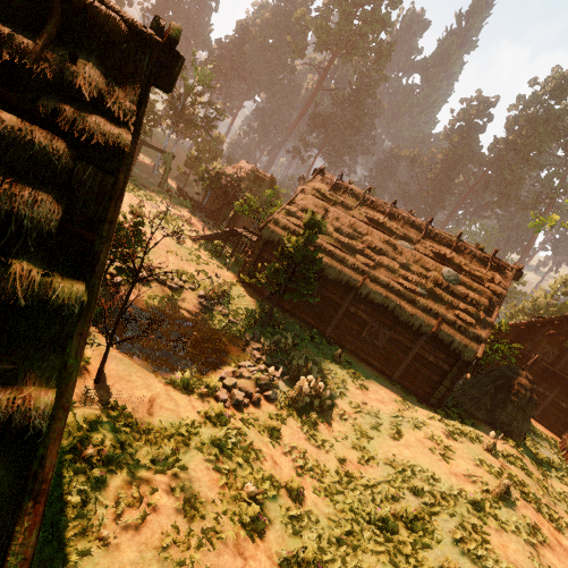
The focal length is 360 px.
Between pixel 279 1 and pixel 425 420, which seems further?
pixel 279 1

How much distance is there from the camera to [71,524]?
19.8ft

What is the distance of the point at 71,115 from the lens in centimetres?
393

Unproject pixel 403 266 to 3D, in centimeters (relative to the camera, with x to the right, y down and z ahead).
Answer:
(621, -90, 1977)

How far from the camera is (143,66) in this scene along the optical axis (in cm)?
496

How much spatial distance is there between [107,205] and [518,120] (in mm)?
81163

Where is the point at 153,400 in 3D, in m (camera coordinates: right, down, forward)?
(-3.76, 3.35, 10.11)

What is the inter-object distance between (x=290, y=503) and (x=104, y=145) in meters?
9.01

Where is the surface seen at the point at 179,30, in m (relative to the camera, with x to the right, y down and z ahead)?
(-1.55, -3.74, 5.25)

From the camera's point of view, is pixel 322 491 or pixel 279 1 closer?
pixel 322 491

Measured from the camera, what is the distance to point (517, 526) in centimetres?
1027

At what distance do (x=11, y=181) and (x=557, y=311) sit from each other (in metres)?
58.2

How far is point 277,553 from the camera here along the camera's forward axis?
24.9 feet

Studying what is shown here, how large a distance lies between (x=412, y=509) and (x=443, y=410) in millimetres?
9396

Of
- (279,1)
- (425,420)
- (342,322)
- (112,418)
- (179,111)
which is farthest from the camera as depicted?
(279,1)

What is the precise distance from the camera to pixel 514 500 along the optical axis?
37.8 feet

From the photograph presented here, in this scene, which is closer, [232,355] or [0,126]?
[0,126]

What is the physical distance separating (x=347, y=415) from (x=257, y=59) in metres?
78.2

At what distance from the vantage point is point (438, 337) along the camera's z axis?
59.8 feet

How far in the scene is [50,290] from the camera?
11.0ft

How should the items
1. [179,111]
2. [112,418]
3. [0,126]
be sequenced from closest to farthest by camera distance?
1. [0,126]
2. [112,418]
3. [179,111]

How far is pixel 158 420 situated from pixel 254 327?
8.91 m

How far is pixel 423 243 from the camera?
2066 centimetres
